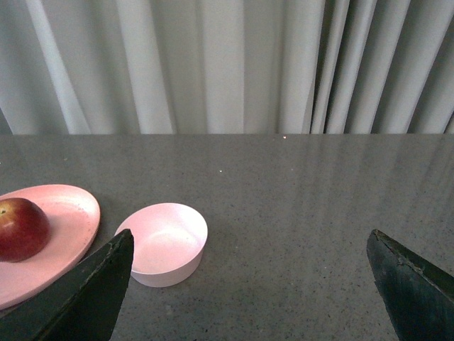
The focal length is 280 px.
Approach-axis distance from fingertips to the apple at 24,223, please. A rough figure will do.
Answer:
It's 202mm.
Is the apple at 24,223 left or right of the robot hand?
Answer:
I'm going with left.
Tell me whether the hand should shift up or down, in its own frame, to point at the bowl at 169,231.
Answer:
Move down.
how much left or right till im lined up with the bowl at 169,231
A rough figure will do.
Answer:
About 95mm to the left, I think.
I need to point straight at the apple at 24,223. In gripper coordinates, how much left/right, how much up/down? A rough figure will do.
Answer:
Shift 269mm to the left and 165mm down.
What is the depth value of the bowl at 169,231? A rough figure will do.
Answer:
It's roughly 418mm from the lens.
